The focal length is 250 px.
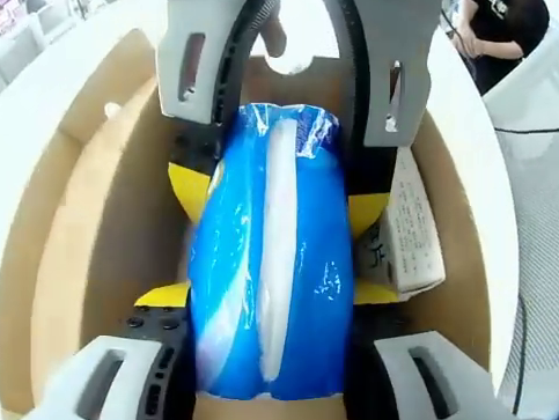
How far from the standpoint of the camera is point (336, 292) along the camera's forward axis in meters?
0.08

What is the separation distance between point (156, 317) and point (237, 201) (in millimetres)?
53

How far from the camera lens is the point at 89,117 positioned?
0.16m

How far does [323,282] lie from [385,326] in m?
0.03

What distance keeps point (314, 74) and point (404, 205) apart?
0.309 feet

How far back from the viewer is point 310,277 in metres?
0.08

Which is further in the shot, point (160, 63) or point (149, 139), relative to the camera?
point (149, 139)

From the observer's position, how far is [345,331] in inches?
2.91

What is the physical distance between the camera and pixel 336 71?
132mm

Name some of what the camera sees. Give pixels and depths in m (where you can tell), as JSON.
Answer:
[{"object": "open cardboard shoe box", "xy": [66, 245]}, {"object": "soft blue plastic tissue pack", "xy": [274, 269], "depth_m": 0.080}, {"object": "printed paper leaflet", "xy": [414, 222], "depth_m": 0.108}]

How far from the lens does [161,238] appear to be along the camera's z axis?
0.425ft

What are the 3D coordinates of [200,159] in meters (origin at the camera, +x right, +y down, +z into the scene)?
(-0.032, -0.020, 0.095)

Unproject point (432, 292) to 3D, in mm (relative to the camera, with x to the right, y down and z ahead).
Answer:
(78, 45, 104)

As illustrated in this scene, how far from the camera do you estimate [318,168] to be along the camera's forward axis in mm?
98

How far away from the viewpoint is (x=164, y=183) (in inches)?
5.26

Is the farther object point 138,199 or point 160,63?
point 138,199

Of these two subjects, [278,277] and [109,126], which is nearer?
[278,277]

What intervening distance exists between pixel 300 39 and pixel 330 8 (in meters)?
0.29
